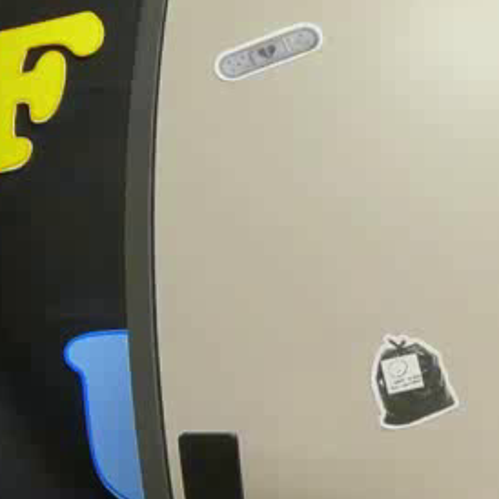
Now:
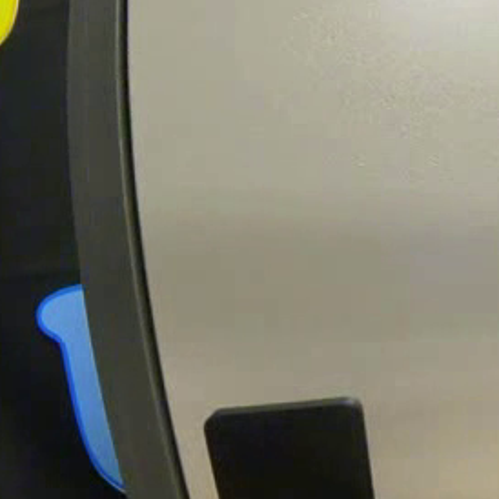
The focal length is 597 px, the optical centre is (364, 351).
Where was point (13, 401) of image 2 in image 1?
[36, 418]
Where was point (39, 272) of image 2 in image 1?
[72, 317]
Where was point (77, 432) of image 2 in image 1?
[88, 449]
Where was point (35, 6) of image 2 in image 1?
[80, 85]
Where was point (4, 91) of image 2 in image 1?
[50, 161]
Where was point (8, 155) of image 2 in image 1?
[49, 211]
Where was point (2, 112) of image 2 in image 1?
[47, 175]
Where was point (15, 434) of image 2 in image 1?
[34, 444]
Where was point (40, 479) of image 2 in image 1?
[50, 483]
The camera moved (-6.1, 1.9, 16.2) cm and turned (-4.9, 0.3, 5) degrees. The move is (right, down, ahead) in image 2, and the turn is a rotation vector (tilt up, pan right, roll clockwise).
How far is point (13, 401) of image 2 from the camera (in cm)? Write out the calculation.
Match in image 1: (36, 418)
Lens distortion: too large to triangulate
Depth by eye ≈ 60.8 cm
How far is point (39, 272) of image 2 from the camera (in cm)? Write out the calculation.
Match in image 1: (72, 317)
Lens distortion: too large to triangulate
Depth by eye ≈ 61.4 cm
